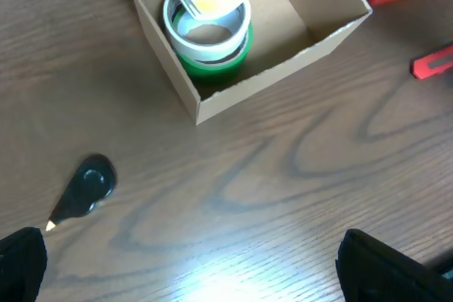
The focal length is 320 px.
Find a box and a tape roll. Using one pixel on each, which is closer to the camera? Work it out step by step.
Box: at (310, 5), depth ~ 37.7 cm
Tape roll: at (236, 21), depth ~ 31.8 cm
Compare the depths: 31.8 < 37.7
Answer: tape roll
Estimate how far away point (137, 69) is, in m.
0.393
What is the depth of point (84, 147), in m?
0.375
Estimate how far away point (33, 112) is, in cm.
38.4
